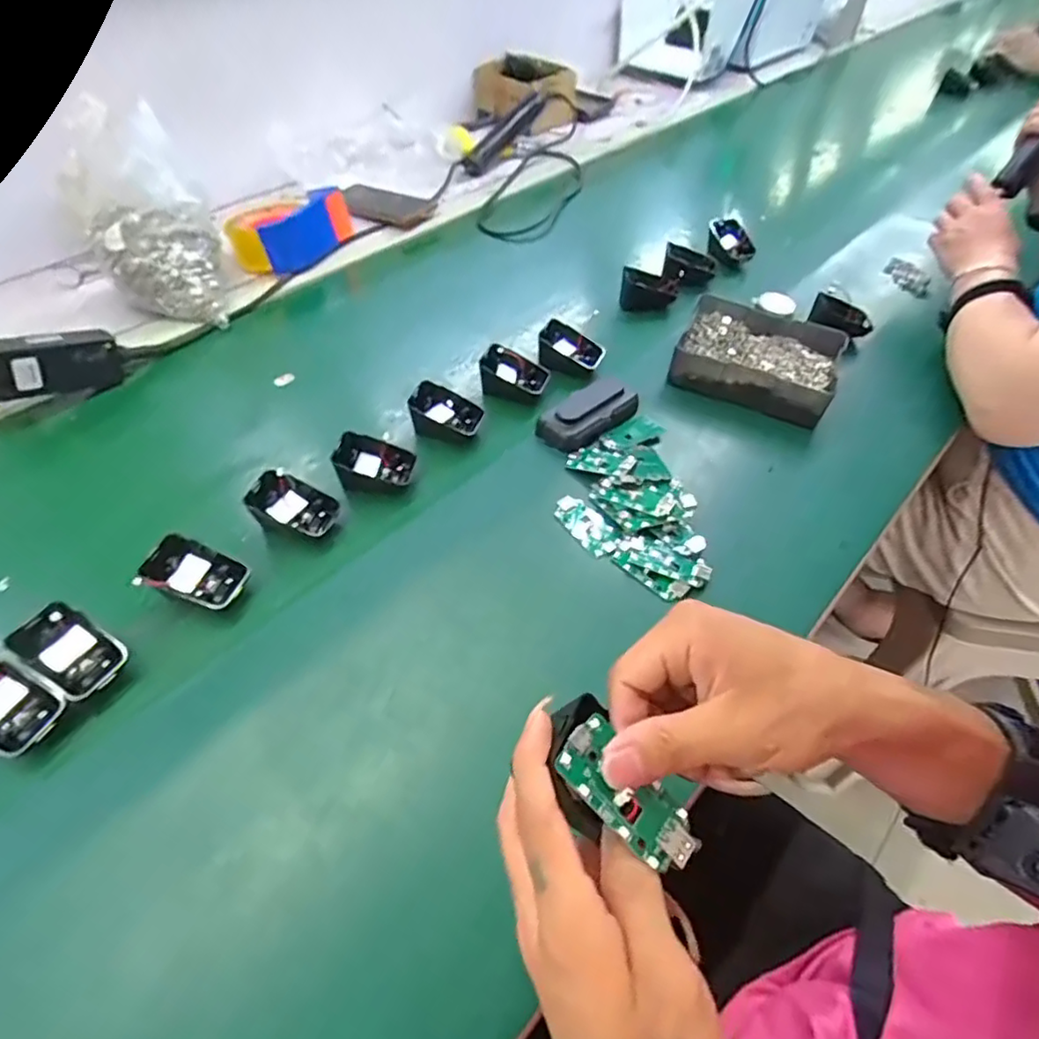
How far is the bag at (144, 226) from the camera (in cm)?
68.8
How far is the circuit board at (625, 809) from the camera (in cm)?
25.0
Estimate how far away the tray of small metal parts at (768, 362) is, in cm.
64.8
